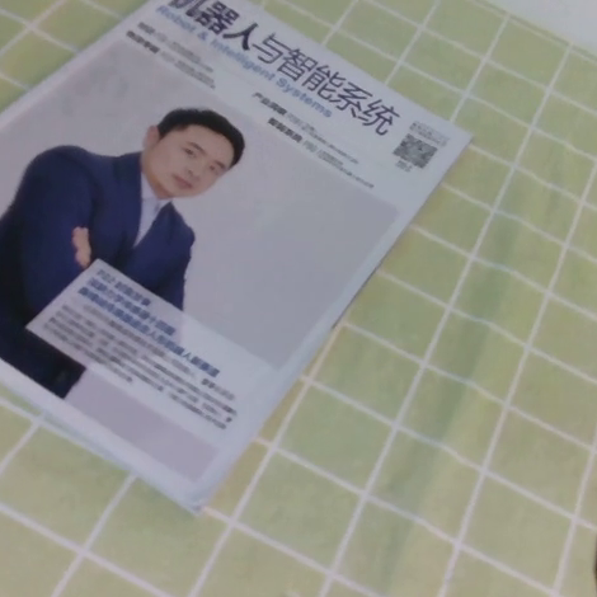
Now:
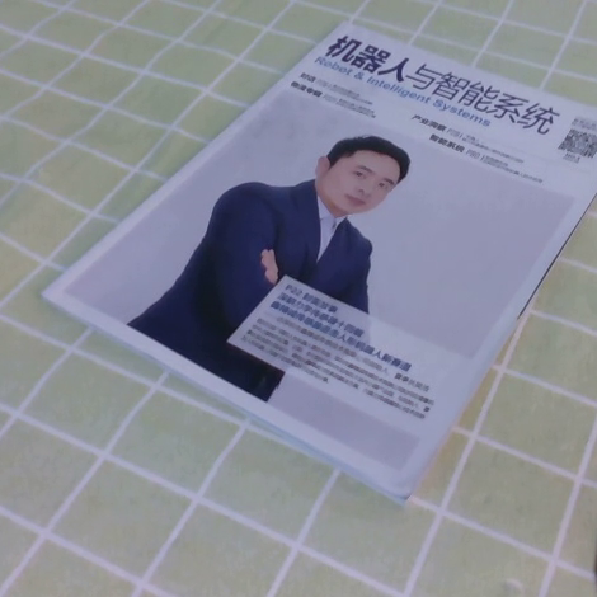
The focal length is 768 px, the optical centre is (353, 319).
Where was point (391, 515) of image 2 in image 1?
[182, 525]
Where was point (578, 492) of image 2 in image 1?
[362, 508]
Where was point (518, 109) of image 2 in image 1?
[361, 103]
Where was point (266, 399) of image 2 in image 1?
[63, 396]
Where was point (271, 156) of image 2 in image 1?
[96, 117]
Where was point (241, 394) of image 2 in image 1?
[37, 388]
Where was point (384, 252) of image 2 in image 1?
[207, 244]
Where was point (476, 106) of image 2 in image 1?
[320, 92]
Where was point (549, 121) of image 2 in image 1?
[388, 121]
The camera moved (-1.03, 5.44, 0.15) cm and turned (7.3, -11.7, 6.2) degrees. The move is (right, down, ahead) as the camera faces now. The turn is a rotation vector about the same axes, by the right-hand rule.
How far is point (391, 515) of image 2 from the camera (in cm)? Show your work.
Match in image 1: (182, 525)
Lens distortion: small
Corrected for the turn = (182, 525) rotated by (-7.3, 11.7, -6.2) degrees = (366, 638)
Disparity in y = 638 − 515 = 123 px
Pixels from centre = 638 − 319 = 319 px
Depth = (focal length × move down − pixels from centre × move ahead) / disparity = (768 × 5.44 − 319 × 0.15) / 123 = (4177.92 − 47.85) / 123 = 4130.07 / 123 = 33.6 cm
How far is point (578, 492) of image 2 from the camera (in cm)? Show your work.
Match in image 1: (362, 508)
Lens distortion: small
Corrected for the turn = (362, 508) rotated by (-7.3, 11.7, -6.2) degrees = (553, 612)
Disparity in y = 612 − 492 = 120 px
Pixels from centre = 612 − 319 = 293 px
Depth = (focal length × move down − pixels from centre × move ahead) / disparity = (768 × 5.44 − 293 × 0.15) / 120 = (4177.92 − 43.95) / 120 = 4133.97 / 120 = 34.4 cm
